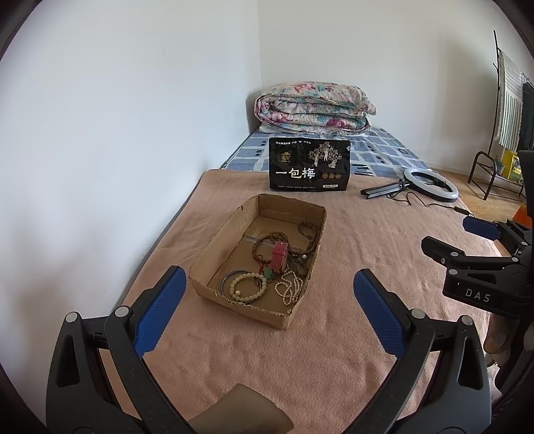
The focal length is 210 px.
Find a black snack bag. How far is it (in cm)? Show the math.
Pixel: (301, 165)
Edges: (308, 191), (309, 138)
Apparent size = √((309 − 308)² + (191 − 138)²) = 53 px
Physical size ≈ 14.9 cm
Distance = focal length × physical size / apparent size = 210 × 14.9 / 53 = 59.0 cm
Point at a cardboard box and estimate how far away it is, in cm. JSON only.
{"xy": [264, 214], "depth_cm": 48.7}
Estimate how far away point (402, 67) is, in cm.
111.6
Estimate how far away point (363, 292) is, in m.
0.10
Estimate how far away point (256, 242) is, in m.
0.41
